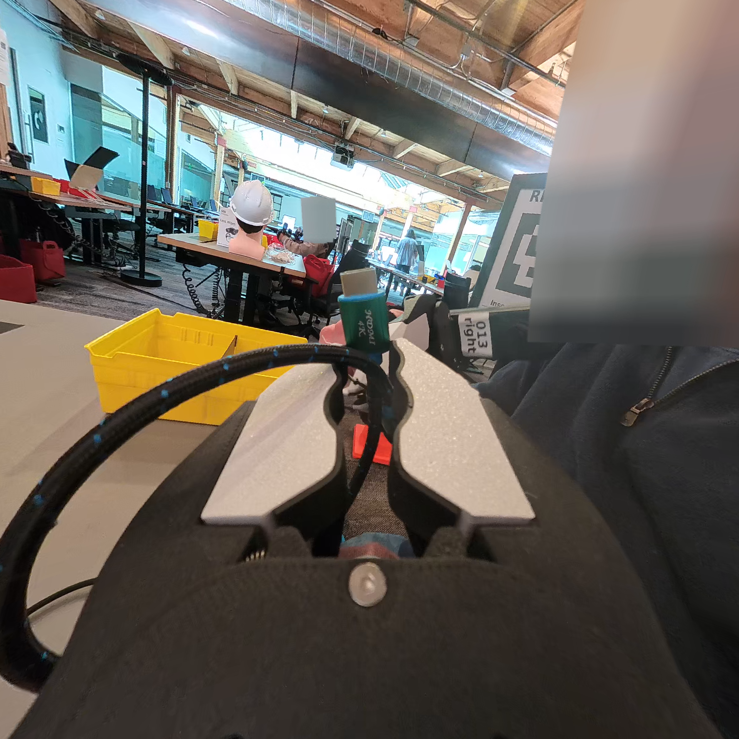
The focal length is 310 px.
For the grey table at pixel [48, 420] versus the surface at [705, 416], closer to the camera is the surface at [705, 416].
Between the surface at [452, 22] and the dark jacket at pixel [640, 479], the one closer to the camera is the dark jacket at pixel [640, 479].
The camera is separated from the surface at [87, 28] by 465 centimeters.
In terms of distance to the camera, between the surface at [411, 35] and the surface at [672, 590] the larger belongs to the surface at [411, 35].
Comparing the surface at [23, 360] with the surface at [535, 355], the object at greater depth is the surface at [23, 360].
